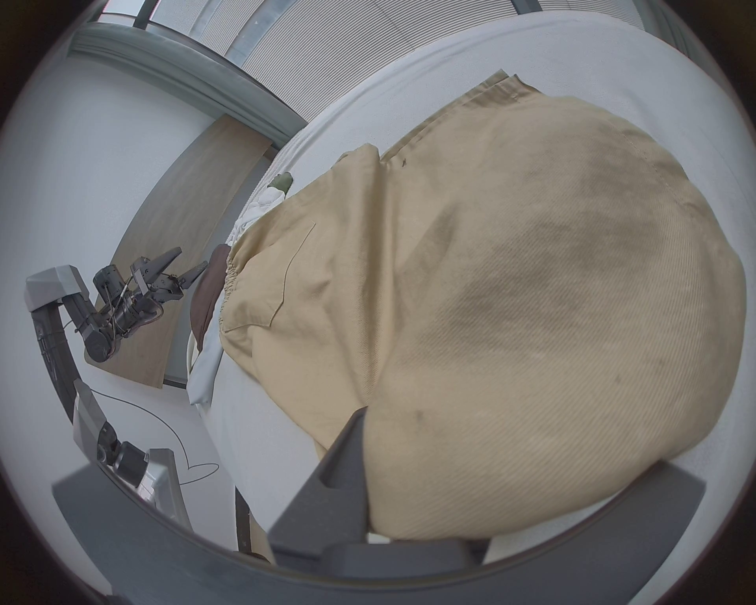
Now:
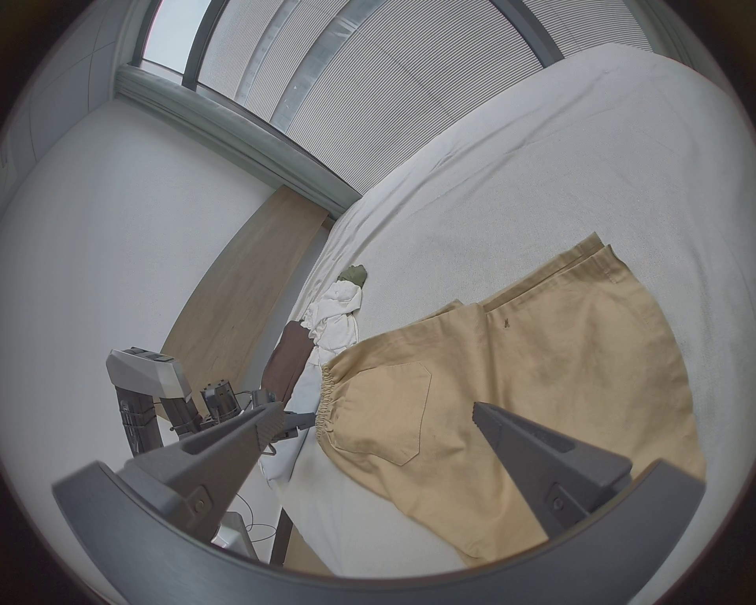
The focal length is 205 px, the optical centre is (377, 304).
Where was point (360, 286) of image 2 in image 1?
[284, 191]
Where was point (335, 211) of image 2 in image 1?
[280, 140]
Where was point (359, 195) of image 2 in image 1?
[306, 123]
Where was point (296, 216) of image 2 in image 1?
[236, 145]
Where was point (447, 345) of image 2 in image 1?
[332, 187]
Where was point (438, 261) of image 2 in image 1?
[355, 144]
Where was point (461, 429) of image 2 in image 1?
[329, 257]
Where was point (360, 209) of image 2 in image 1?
[304, 133]
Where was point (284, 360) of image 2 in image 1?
[208, 281]
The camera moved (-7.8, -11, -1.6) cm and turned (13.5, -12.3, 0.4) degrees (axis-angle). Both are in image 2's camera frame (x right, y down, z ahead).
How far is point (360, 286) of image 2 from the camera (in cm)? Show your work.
In image 1: (284, 191)
Lens distortion: too large to triangulate
Estimated depth ≈ 52.9 cm
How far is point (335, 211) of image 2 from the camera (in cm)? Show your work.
In image 1: (280, 140)
Lens distortion: too large to triangulate
Estimated depth ≈ 134.6 cm
